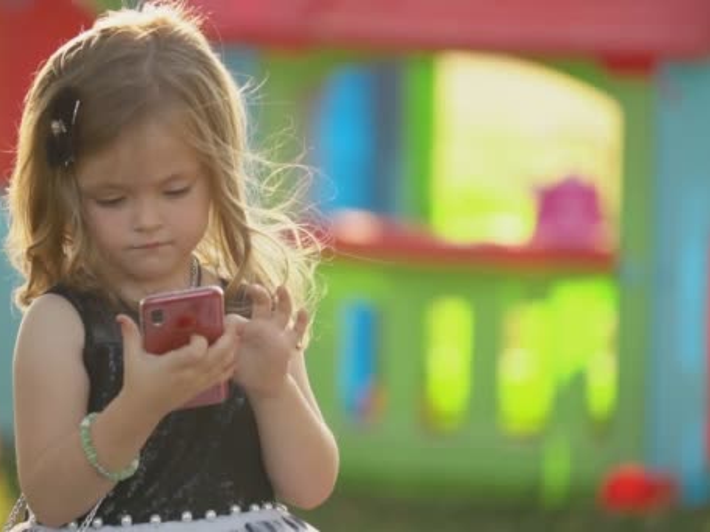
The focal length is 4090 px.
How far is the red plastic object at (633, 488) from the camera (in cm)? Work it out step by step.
Edge pixels: (600, 489), (675, 489)
Real size ≈ 26.6 cm
Apparent size = 675 − 600 = 75 px
Distance = focal length × real size ÷ apparent size = 4090 × 26.6 ÷ 75 = 1450.6 cm
